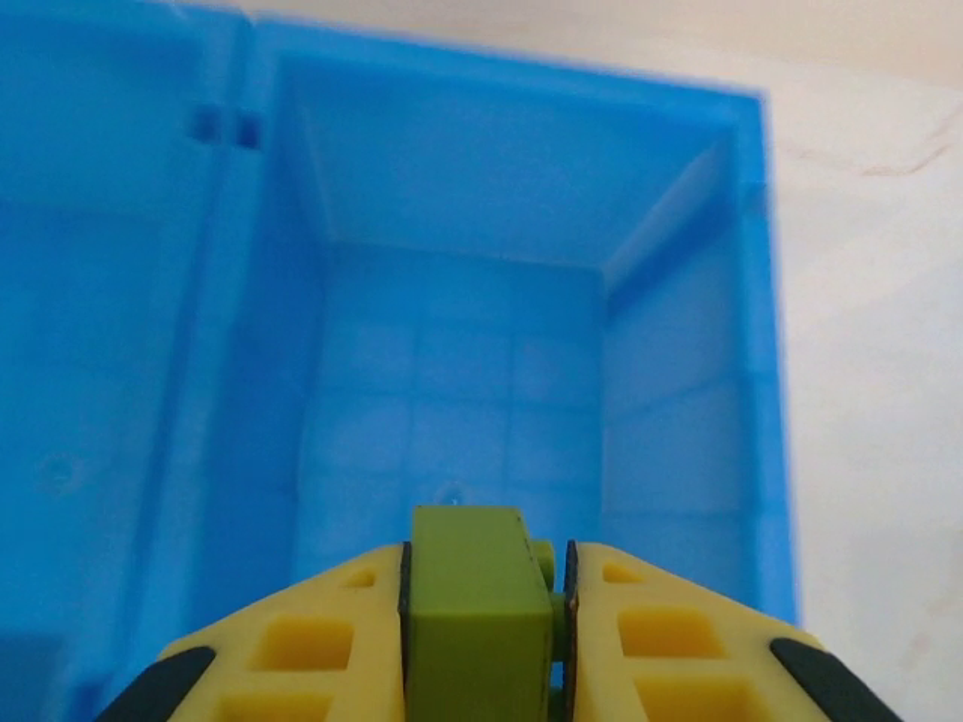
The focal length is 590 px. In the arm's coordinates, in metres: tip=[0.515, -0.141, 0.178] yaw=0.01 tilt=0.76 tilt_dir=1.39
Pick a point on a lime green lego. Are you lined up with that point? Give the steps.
Lime green lego: at (474, 578)
Spot straight below the gripper: (492, 580)
Error right in the picture ≈ -0.006 m
Error up in the picture ≈ 0.002 m
Picture right, in the arm's axes = (cos(yaw), sin(yaw)) = (cos(0.01), sin(0.01)) = (1.000, 0.010)
Picture up, in the arm's axes = (-sin(yaw), cos(yaw)) = (-0.010, 1.000)
Move = error right · picture right + error up · picture up = -0.006 · (1.000, 0.010) + 0.002 · (-0.010, 1.000) = (-0.006, 0.002) m
New position = tip + move = (0.515, -0.141) + (-0.006, 0.002) = (0.509, -0.139) m
Distance to move = √((-0.006)² + 0.002²) = 0.006 m
Lined up (within 0.02 m)? 0.006 < 0.02, so yes
